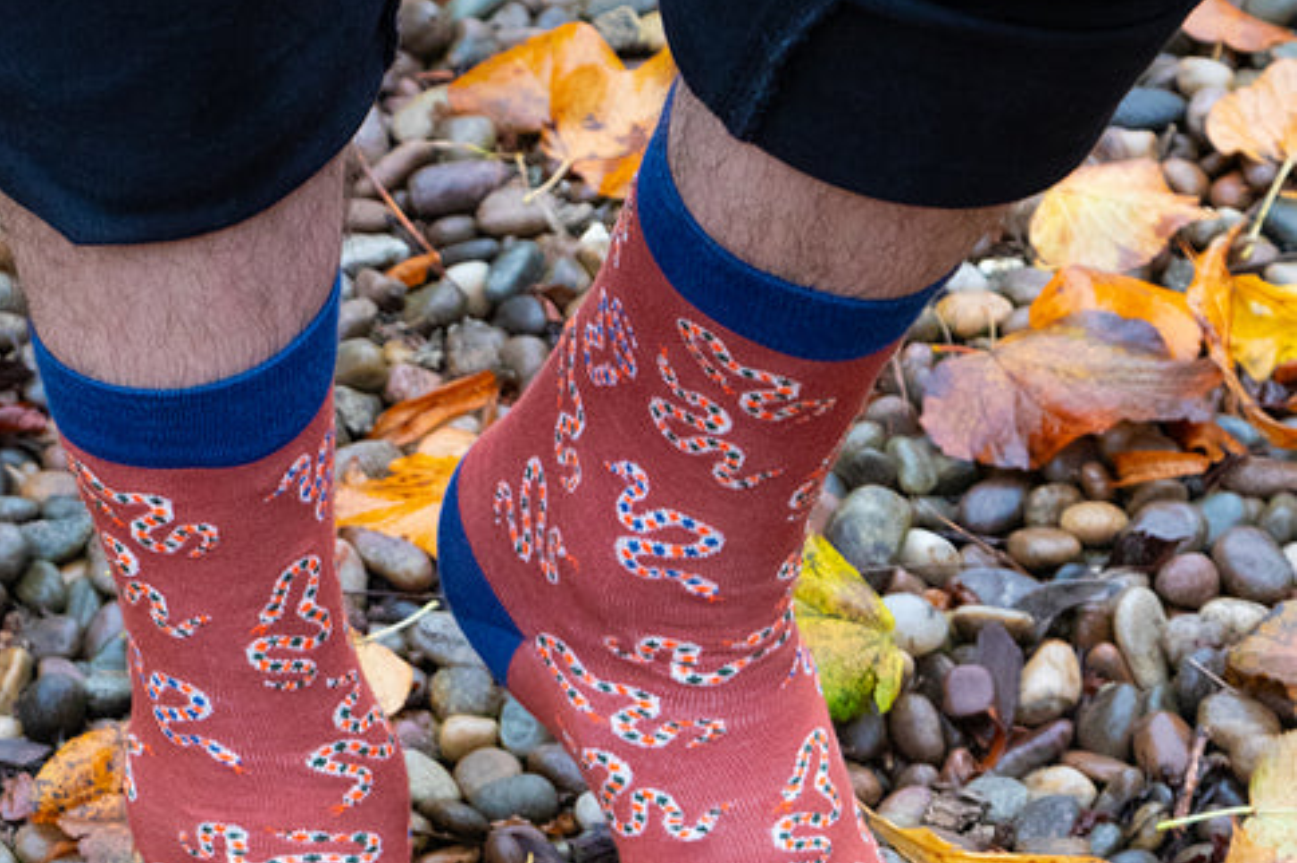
Measured from the camera, the farther of pixel 196,175 and the fallen leaf @ 1054,395 is the fallen leaf @ 1054,395.
The straight-line distance between the fallen leaf @ 1054,395 and pixel 87,738 is 398 mm.
The distance from the camera to pixel 1295,194 exceeds that to pixel 87,738 by 211 mm.
The z-distance from the camera to pixel 840,633 is 1063 mm.
